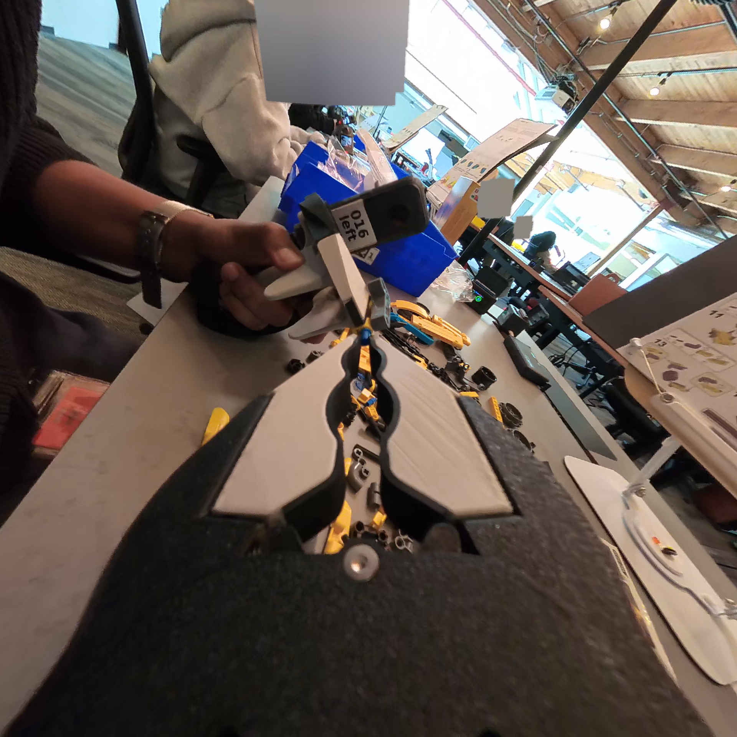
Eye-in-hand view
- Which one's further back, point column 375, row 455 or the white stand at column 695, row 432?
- The white stand at column 695, row 432
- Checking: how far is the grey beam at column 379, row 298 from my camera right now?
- 17.1 cm
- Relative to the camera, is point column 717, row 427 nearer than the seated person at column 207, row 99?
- Yep
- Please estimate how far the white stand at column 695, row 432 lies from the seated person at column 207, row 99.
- 98.4 cm
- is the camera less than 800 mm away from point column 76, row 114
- Nope
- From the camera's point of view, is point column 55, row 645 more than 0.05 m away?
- Yep
